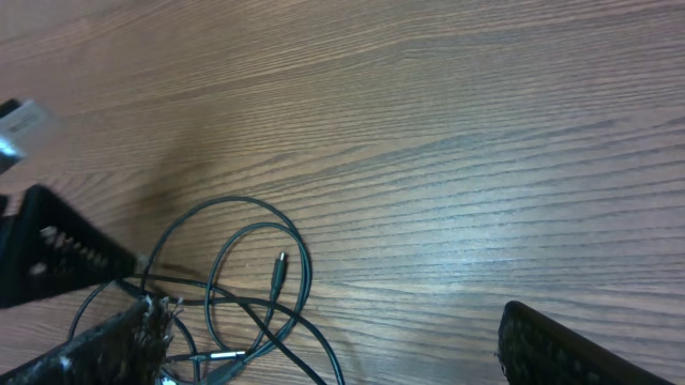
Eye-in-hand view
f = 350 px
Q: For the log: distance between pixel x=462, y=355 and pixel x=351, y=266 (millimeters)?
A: It's about 104 mm.
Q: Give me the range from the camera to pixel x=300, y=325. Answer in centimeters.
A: Around 29.0 cm.
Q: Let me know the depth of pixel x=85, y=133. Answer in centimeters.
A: That's 44.8 cm.
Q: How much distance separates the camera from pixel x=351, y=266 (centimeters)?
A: The camera is 28.9 cm from pixel x=351, y=266.
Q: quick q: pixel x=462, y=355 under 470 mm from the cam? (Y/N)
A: Y
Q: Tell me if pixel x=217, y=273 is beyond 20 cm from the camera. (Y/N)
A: Y
